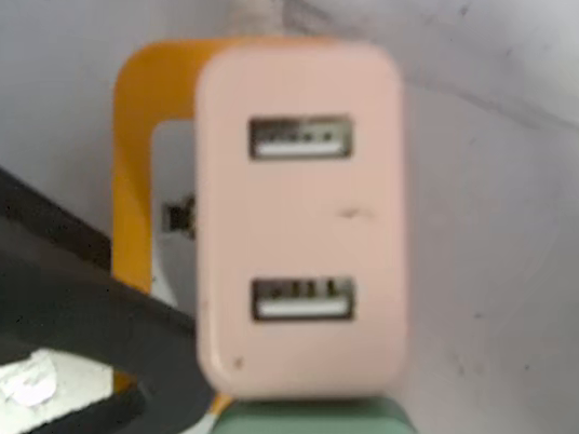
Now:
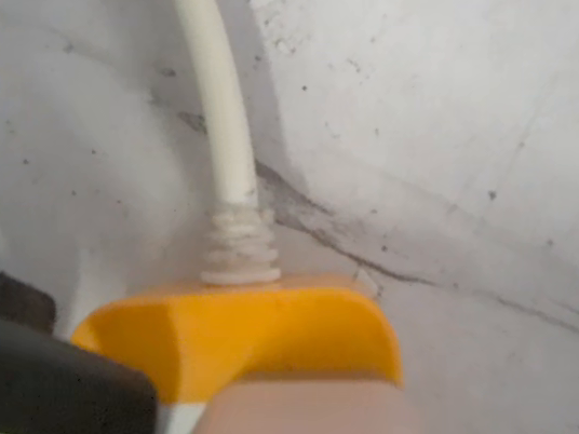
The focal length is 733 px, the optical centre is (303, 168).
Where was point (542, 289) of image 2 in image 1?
[501, 89]
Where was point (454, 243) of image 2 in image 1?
[430, 48]
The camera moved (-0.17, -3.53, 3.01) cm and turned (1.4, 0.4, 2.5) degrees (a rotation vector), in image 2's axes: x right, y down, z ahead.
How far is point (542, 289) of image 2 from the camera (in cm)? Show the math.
Same point in image 1: (501, 89)
Lens distortion: small, but non-square pixels can throw off triangulation
Depth by eye ≈ 13.5 cm
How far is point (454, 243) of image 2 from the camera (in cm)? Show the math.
Same point in image 1: (430, 48)
Lens distortion: small, but non-square pixels can throw off triangulation
Depth by eye ≈ 13.5 cm
